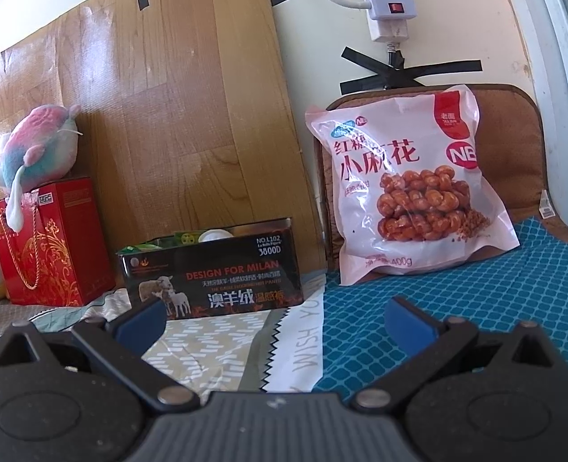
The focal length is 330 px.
**Which one is closer to the lens, point x=39, y=97 or point x=348, y=350, in this image?**
point x=348, y=350

**Need depth of point x=375, y=137 from the camera.**
14.5 in

**Can you tell me which is farther away, point x=262, y=319 or point x=88, y=2?**
point x=88, y=2

